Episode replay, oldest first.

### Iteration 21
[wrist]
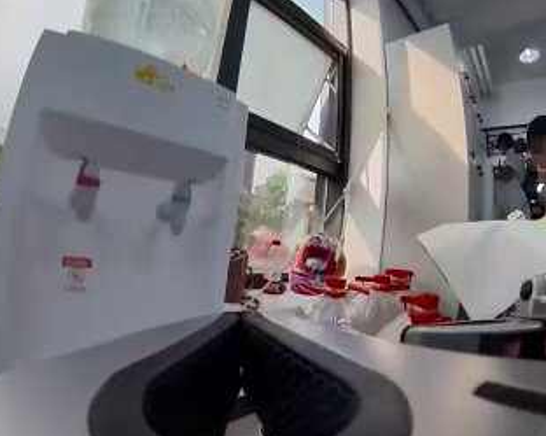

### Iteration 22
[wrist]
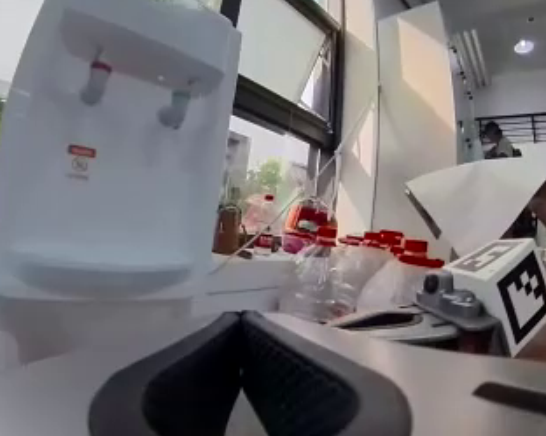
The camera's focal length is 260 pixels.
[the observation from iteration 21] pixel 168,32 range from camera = 32 cm
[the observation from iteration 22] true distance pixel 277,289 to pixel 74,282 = 73 cm
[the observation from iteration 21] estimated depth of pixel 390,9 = 161 cm
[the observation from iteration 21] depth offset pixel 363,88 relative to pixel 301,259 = 32 cm
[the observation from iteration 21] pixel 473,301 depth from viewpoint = 55 cm
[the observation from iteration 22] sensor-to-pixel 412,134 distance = 127 cm
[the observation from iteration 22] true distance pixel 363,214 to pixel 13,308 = 147 cm
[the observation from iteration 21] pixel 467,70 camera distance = 122 cm
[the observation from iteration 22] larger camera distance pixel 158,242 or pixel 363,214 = pixel 363,214
